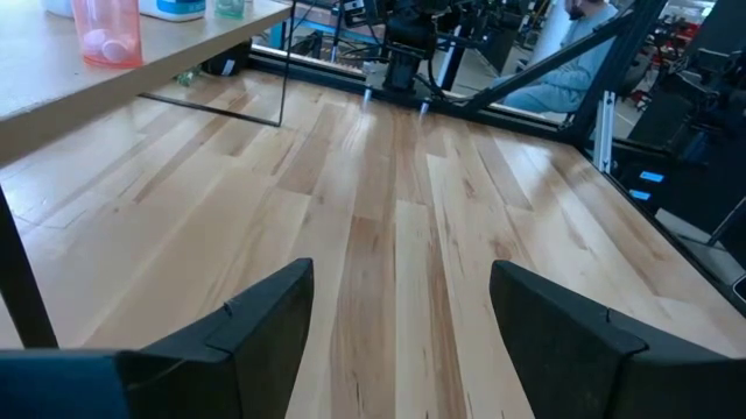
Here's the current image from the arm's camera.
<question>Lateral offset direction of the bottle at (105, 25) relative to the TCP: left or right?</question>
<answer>Pretty sure it's left.</answer>
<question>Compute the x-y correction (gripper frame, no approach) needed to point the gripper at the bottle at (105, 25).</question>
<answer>Shift 11.9 centimetres to the left and 7.5 centimetres up.</answer>
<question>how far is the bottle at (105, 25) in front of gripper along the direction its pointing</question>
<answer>7.0 centimetres ahead.</answer>
